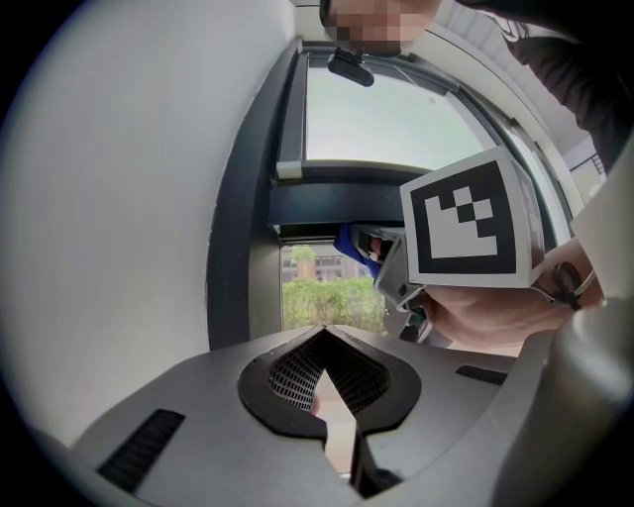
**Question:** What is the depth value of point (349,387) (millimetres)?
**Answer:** It's 74 millimetres away.

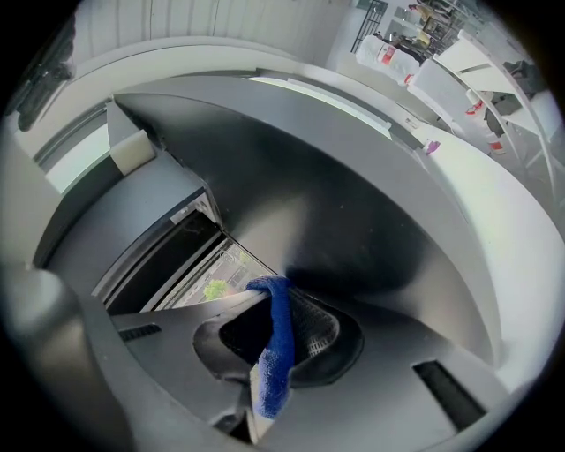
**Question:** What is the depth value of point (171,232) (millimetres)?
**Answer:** It's 98 millimetres away.

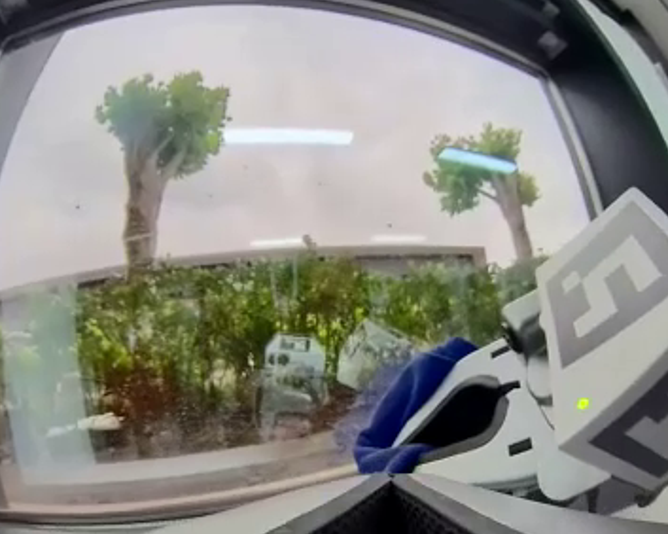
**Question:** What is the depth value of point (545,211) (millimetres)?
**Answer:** It's 351 millimetres away.

